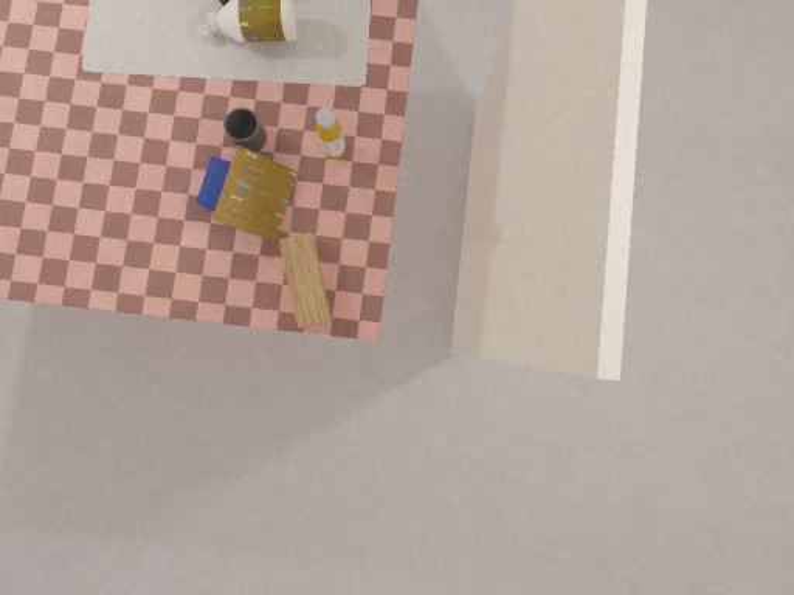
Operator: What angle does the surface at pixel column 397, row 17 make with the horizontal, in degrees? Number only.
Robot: 0
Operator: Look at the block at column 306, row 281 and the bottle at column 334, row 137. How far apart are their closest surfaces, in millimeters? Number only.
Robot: 151
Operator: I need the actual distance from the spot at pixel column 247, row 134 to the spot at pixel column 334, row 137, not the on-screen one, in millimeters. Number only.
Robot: 197
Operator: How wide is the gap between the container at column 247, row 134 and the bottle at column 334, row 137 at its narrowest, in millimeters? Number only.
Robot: 108
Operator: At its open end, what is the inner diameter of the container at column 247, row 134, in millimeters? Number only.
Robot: 55
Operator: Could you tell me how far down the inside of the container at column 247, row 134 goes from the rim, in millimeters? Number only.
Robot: 47
